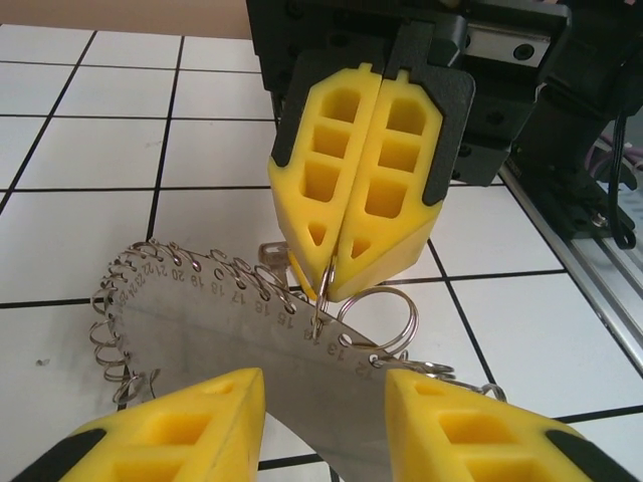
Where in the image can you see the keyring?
(412, 328)

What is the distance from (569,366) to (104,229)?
1.027 feet

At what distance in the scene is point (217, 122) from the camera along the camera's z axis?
37.5 cm

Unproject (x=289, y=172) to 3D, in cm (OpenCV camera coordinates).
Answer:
(-0.8, -2.0, 11.2)

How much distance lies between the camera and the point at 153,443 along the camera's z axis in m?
0.07

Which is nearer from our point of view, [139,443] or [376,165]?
[139,443]

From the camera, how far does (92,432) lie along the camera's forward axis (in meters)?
0.07

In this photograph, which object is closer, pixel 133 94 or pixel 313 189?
pixel 313 189

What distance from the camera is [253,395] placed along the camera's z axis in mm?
84

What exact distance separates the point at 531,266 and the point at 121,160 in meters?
0.33

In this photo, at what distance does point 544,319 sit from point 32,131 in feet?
1.39

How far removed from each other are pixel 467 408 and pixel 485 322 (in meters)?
0.20

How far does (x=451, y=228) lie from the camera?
31.3cm

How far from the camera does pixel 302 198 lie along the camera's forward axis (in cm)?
11.0

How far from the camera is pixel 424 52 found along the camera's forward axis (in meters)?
0.11

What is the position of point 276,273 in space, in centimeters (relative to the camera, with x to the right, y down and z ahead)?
(-2.8, 2.0, 25.9)

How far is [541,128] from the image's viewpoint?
13.61 inches

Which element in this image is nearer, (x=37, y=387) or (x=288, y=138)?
(x=288, y=138)
